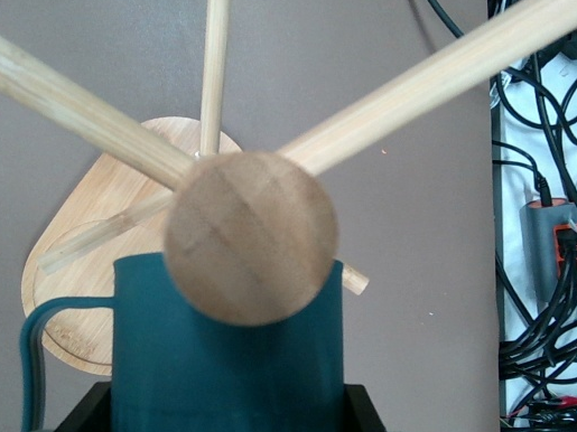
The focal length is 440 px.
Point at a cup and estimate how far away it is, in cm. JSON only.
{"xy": [226, 412], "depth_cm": 11.2}
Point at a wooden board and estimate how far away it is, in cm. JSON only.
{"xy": [77, 337], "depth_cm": 34.2}
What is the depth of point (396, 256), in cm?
38.2
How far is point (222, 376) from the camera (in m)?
0.112
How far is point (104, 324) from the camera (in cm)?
34.4
